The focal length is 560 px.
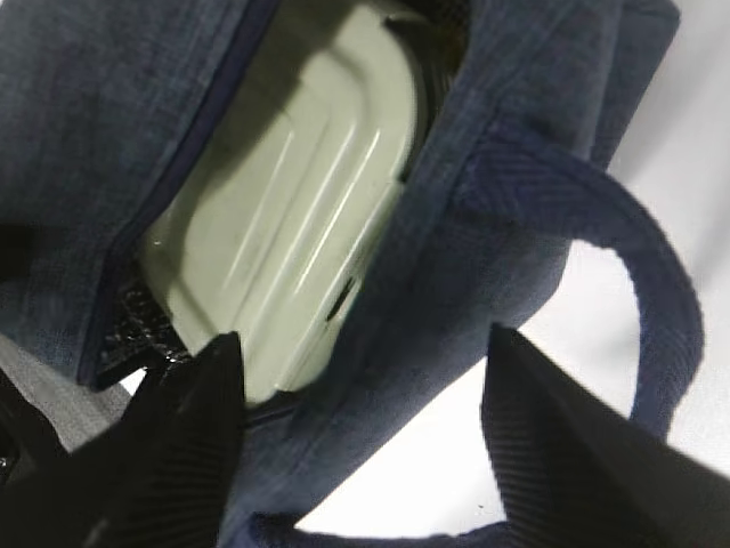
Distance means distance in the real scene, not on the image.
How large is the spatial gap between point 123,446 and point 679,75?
251 mm

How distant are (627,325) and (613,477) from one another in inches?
8.11

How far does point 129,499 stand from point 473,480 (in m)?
0.262

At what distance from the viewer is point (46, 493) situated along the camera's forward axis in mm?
66

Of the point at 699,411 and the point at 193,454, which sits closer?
the point at 193,454

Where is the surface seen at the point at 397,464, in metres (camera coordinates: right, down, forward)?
(0.017, 0.119, 0.316)

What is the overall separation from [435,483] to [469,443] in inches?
1.27

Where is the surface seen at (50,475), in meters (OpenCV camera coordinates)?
(-0.040, 0.028, 0.071)

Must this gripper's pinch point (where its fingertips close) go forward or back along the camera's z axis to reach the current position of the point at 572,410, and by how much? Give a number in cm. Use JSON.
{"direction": "back", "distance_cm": 3.6}

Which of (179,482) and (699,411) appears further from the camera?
(699,411)

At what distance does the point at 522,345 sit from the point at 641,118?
0.179 meters

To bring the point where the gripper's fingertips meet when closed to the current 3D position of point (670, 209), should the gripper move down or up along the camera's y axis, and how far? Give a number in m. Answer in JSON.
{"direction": "up", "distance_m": 0.044}

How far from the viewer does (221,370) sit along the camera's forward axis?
0.336ft

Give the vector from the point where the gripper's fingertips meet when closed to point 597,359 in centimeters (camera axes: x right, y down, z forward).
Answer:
(10.8, 2.4, 14.1)

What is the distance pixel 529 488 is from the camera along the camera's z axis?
0.095 m

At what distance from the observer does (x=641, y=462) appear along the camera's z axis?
0.073 meters

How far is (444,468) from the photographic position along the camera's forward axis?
0.995 ft

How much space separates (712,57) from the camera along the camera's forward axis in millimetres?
232

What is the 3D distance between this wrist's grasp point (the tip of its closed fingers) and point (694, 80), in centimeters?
20.3

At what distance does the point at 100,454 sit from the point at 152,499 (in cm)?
1.0

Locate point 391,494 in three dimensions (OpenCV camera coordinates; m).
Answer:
(0.014, 0.137, 0.320)

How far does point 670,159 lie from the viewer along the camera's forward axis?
9.47 inches

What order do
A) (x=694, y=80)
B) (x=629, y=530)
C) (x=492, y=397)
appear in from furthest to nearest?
(x=694, y=80) → (x=492, y=397) → (x=629, y=530)

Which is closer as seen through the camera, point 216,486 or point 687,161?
point 216,486

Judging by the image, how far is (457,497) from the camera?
30.1 centimetres

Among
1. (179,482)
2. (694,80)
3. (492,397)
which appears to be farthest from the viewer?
(694,80)

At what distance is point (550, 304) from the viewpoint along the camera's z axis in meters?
0.269
